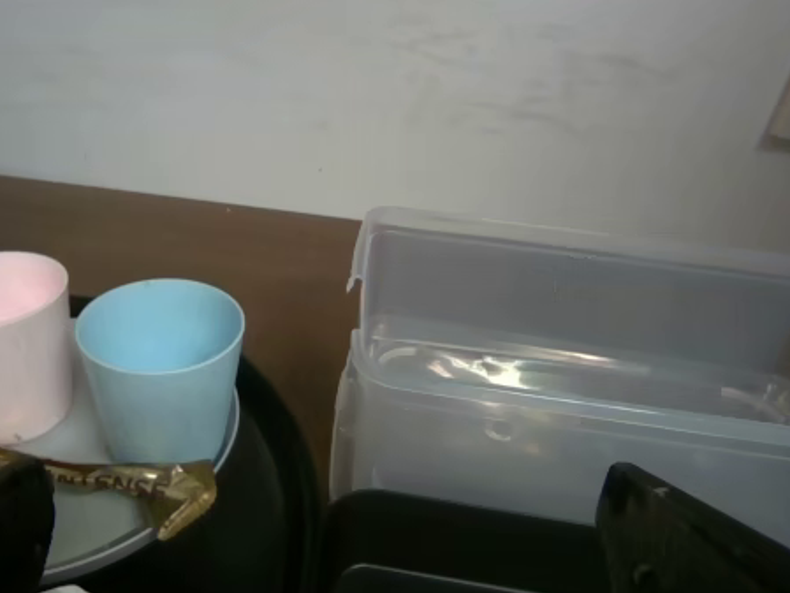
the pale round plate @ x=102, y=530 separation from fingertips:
8.2 inches
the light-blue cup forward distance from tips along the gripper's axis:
7.6 inches
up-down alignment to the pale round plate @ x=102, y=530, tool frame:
down: 5.6 inches
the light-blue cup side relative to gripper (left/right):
left
